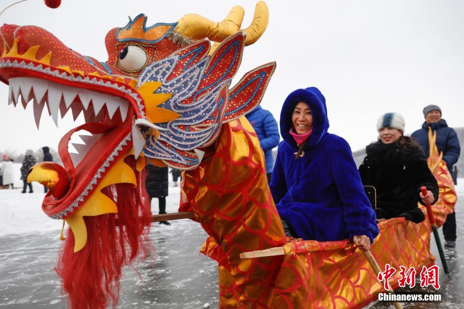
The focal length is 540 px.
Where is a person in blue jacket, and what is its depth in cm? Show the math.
Location: (319, 176)
Endpoints: (290, 94), (340, 239)
Size in pixels = √((340 - 290)² + (239 - 94)²) = 153 px
Real size ≈ 94.7 cm
Depth = focal length × real size / size in pixels = 540 × 94.7 / 153 = 334.2 cm
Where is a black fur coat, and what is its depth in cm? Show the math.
Location: (397, 178)
Endpoints: (378, 142), (419, 221)
Size in pixels = √((419 - 378)² + (221 - 142)²) = 89 px
Real size ≈ 74.2 cm
Depth = focal length × real size / size in pixels = 540 × 74.2 / 89 = 450.2 cm
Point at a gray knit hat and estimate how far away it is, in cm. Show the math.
Location: (391, 121)
Endpoints: (377, 121), (404, 121)
Size in pixels = 404 - 377 = 27 px
Real size ≈ 22.6 cm
Depth = focal length × real size / size in pixels = 540 × 22.6 / 27 = 452.0 cm
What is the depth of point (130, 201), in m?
2.582
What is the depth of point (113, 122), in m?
2.577
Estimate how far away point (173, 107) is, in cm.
261.9
